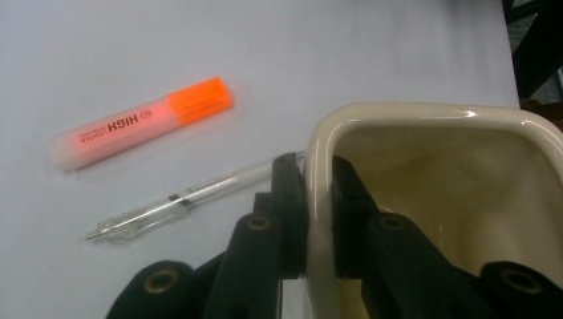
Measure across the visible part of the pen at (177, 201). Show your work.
True size: about 1.4 cm
Opposite edges: (175, 194), (183, 215)
Size in the image = sqrt((183 - 175)^2 + (215 - 194)^2) = 22 px
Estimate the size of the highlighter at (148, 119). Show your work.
True size: about 12.2 cm
Opposite edges: (49, 159), (225, 89)
Size in the image = sqrt((225 - 49)^2 + (159 - 89)^2) = 189 px
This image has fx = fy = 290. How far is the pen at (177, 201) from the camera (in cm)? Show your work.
Distance from the camera = focal length * true size / size in the image = 290 * 1.4 / 22 = 18.5 cm
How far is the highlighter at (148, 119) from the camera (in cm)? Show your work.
Distance from the camera = focal length * true size / size in the image = 290 * 12.2 / 189 = 18.7 cm
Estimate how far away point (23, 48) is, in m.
0.224
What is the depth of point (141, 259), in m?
0.171
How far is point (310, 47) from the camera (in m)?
0.242
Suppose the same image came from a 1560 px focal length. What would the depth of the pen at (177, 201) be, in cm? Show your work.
Distance from the camera = focal length * true size / size in the image = 1560 * 1.4 / 22 = 99.3 cm
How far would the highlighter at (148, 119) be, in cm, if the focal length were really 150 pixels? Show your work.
Distance from the camera = focal length * true size / size in the image = 150 * 12.2 / 189 = 9.7 cm
